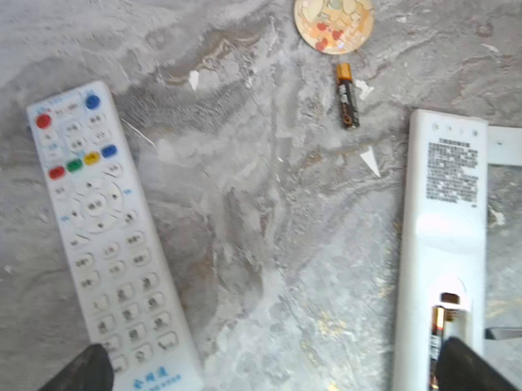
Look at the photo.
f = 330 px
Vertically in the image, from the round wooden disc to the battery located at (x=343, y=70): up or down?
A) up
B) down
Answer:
B) down
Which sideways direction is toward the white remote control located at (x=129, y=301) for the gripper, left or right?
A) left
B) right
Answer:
A) left
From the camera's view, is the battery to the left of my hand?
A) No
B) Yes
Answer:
A) No
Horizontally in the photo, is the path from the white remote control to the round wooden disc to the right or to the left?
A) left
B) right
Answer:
B) right
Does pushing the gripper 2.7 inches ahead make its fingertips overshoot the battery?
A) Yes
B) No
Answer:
B) No
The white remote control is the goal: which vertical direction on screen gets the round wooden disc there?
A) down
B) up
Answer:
A) down
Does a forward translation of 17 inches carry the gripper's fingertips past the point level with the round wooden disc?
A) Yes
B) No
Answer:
A) Yes
